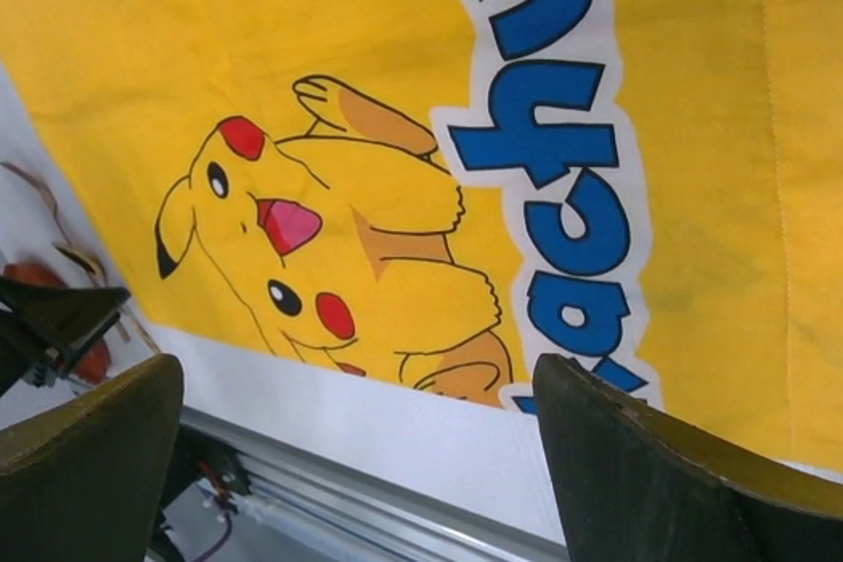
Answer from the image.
[INFO] the fabric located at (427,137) L-R distance from jaws (inches; use signs: + is right): 1.1
[INFO] the fabric distance from viewpoint (inches): 10.6
